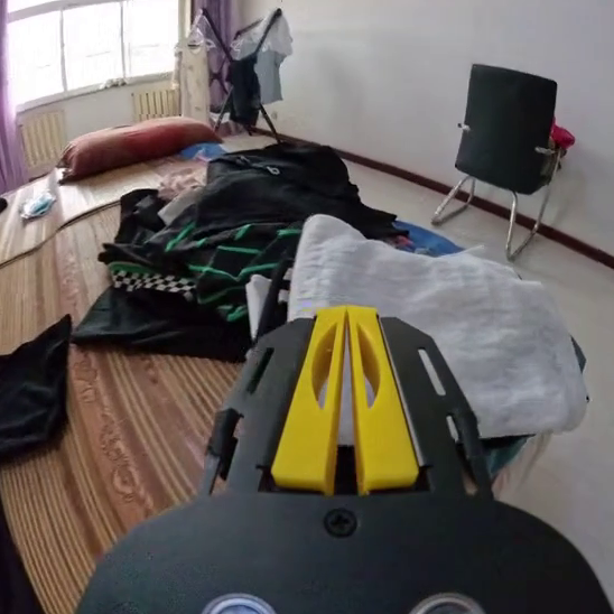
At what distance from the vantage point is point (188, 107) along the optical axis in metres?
3.430

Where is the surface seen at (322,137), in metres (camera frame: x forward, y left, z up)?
(3.977, -0.164, 2.322)

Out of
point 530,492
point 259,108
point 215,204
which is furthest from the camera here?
point 259,108

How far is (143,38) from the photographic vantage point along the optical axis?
3680mm

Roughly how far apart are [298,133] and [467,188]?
2.688 meters

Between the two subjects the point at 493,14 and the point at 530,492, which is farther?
the point at 493,14

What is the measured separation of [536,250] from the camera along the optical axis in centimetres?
243.7

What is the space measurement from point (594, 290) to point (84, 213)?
133.66 inches

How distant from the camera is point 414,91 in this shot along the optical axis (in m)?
2.755

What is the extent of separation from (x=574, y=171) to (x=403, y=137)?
189.1cm

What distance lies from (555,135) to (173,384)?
2914mm

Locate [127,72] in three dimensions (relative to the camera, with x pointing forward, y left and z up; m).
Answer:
(3.839, 3.077, 3.633)

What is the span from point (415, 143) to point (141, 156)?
285.4cm

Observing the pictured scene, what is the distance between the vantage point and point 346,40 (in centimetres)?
295.5

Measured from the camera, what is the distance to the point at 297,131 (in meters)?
4.303

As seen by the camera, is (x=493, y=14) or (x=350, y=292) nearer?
(x=350, y=292)

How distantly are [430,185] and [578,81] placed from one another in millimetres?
1925

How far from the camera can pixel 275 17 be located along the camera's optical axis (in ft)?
8.422

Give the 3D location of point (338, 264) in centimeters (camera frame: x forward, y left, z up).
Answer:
(42.1, -4.2, 5.6)

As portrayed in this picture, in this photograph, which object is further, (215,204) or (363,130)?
(363,130)

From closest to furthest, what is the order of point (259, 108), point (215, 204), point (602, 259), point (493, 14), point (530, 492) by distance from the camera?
1. point (215, 204)
2. point (530, 492)
3. point (493, 14)
4. point (602, 259)
5. point (259, 108)

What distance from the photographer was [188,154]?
4.938ft

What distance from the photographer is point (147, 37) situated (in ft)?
12.157
